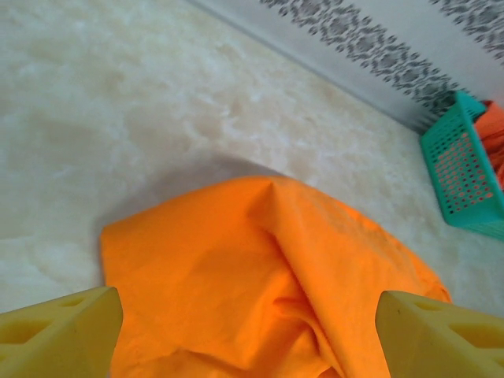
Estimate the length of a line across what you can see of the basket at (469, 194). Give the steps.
Real size ≈ 10.8 cm
Opposite edges: (431, 176), (490, 163)
Size in the image = √((490 - 431)² + (176 - 163)²) = 60 px
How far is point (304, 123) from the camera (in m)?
0.455
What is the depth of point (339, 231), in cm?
28.3
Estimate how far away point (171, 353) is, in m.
0.236
